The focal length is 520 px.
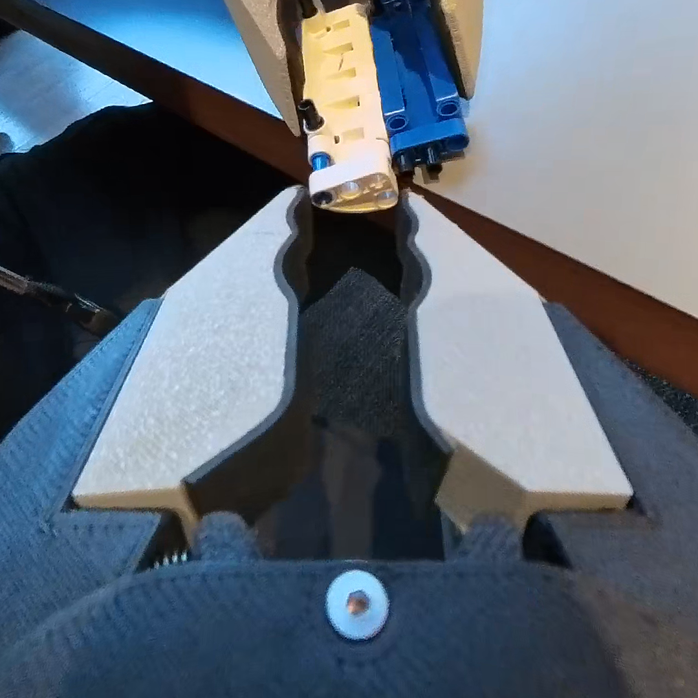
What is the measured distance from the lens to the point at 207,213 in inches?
11.15

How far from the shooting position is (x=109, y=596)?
0.056 m

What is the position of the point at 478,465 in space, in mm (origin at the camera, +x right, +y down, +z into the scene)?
(17, 14, 71)

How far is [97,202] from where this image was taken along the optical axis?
301mm

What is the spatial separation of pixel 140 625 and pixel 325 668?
0.018 metres

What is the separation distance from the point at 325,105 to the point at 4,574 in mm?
144

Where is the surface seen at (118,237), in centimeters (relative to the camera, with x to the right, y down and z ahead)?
(-12.9, -6.6, 28.7)

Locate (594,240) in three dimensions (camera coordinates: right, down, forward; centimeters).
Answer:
(6.4, -3.0, 13.2)

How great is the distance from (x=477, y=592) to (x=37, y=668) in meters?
0.040

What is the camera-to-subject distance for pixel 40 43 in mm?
1493

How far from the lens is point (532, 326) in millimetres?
90

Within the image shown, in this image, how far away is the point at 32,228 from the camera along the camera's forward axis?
0.297 m

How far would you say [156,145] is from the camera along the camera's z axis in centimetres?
31.9

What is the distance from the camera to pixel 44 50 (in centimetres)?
147.0

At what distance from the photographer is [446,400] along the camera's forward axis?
0.078m
